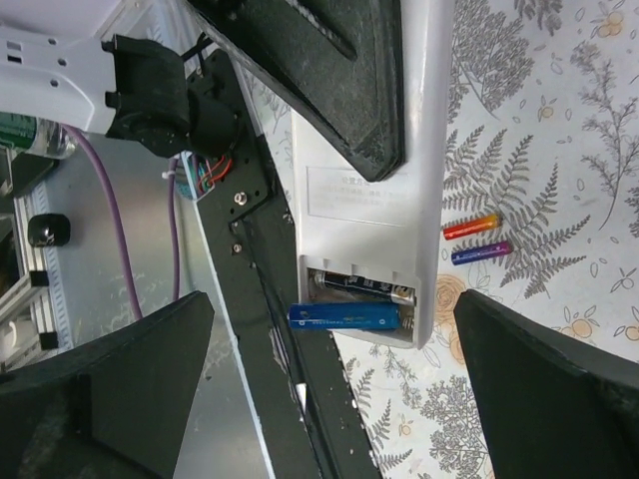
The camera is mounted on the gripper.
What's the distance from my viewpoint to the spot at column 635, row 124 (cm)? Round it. Somewhere near 28 centimeters.
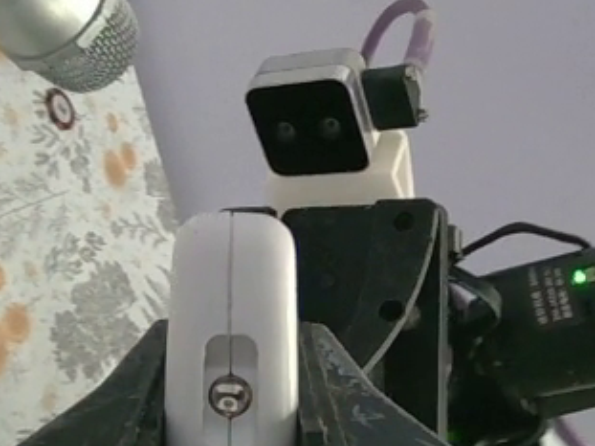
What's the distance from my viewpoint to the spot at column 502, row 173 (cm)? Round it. Somewhere near 85 centimeters.
